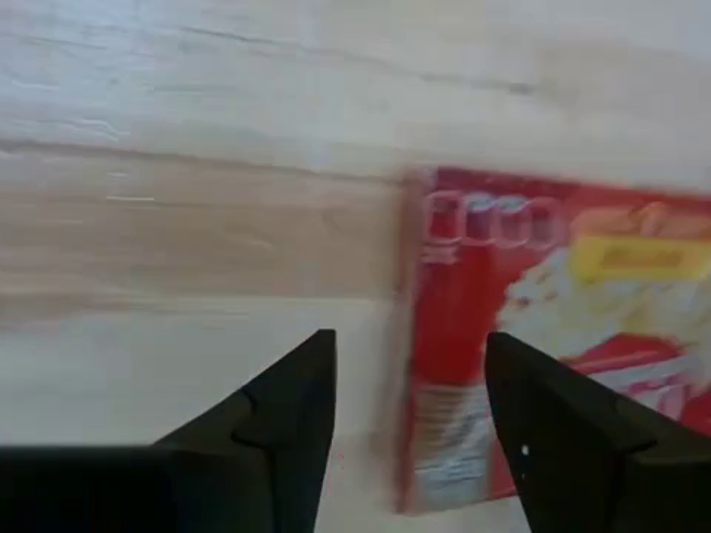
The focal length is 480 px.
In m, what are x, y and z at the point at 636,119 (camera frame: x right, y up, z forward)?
(0.097, 0.051, 0.162)

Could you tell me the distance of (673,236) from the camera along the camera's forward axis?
0.517 ft

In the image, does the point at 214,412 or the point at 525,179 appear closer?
the point at 214,412

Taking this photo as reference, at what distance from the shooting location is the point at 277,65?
12.4 centimetres

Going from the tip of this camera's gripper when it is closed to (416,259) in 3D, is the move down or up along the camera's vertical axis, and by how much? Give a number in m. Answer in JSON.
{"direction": "up", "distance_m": 0.021}

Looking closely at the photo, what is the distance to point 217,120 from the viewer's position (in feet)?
0.399

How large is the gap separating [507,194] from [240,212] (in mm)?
75

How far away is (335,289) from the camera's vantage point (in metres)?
0.141

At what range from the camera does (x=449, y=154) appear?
143 millimetres

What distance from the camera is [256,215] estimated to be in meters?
0.129

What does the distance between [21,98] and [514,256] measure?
0.129m

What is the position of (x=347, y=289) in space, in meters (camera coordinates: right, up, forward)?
(-0.002, -0.007, 0.141)

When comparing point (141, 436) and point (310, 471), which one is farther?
point (141, 436)

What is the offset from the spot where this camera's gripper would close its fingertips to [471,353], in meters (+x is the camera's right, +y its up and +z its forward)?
(0.021, -0.006, 0.032)

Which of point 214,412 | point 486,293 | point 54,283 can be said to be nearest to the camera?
point 214,412

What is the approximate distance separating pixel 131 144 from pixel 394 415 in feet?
0.358

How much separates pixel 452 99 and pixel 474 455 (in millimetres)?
109

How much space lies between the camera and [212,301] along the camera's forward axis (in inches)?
5.13

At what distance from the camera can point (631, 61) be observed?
0.157 meters

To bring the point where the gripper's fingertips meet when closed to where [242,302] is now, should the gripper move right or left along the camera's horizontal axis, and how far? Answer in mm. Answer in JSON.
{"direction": "left", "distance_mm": 44}

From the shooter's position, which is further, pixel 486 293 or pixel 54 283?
pixel 486 293

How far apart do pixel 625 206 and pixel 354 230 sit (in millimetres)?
87

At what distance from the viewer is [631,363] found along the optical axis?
0.530 ft

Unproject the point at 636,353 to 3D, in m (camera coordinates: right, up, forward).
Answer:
(0.096, -0.030, 0.161)

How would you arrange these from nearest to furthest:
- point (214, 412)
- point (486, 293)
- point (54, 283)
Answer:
point (214, 412), point (54, 283), point (486, 293)

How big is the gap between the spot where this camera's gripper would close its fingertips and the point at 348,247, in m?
0.042

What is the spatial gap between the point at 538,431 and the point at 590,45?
130mm
